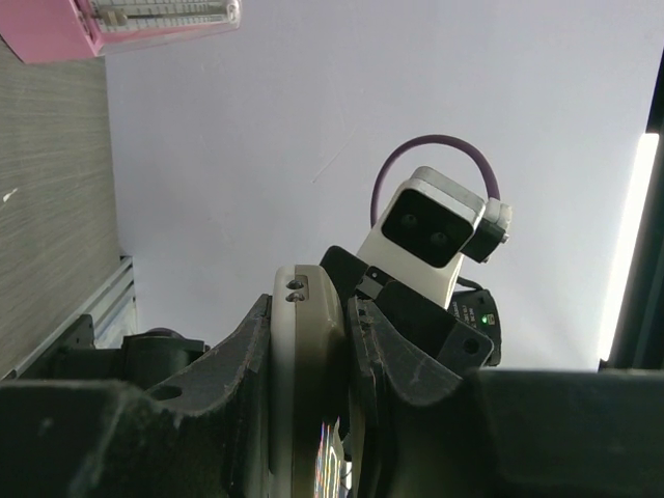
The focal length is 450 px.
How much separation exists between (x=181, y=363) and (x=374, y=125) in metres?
0.49

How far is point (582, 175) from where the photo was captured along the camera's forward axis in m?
0.82

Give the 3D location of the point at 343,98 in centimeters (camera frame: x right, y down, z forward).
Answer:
(1.9, -24.4, 72.4)

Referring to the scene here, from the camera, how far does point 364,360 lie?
0.09 metres

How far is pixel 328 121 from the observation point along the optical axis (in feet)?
2.40

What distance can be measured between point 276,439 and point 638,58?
94.2 cm

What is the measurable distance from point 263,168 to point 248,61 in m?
0.16

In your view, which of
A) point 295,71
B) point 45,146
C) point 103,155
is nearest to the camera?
point 45,146

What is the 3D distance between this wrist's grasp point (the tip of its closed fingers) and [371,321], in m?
0.03

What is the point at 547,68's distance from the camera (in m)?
0.76

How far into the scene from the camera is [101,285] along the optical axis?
24.01 inches

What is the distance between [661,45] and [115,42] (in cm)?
87.0

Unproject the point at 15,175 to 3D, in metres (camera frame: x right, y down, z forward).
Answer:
(-0.285, -0.066, 0.397)

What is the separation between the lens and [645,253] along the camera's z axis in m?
2.19

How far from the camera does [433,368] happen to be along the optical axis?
0.09 meters

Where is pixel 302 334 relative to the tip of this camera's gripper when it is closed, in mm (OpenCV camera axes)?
(-2, 2, -41)

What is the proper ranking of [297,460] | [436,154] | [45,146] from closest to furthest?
[297,460], [45,146], [436,154]

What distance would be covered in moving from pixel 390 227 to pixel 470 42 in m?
0.61

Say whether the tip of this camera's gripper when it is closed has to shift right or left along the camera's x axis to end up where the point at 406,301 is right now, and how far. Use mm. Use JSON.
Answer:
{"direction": "right", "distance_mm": 44}

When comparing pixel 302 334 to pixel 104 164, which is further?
pixel 104 164

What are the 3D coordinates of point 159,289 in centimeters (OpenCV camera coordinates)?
(-29.4, 7.0, 75.9)

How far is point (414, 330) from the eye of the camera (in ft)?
0.76

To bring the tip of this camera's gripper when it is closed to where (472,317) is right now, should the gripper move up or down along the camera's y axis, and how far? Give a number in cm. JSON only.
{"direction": "down", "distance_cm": 2.9}

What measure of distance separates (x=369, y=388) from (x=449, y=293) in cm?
18.5

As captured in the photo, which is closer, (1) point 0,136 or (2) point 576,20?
(1) point 0,136

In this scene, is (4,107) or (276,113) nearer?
(4,107)

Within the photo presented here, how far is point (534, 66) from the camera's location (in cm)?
75.5
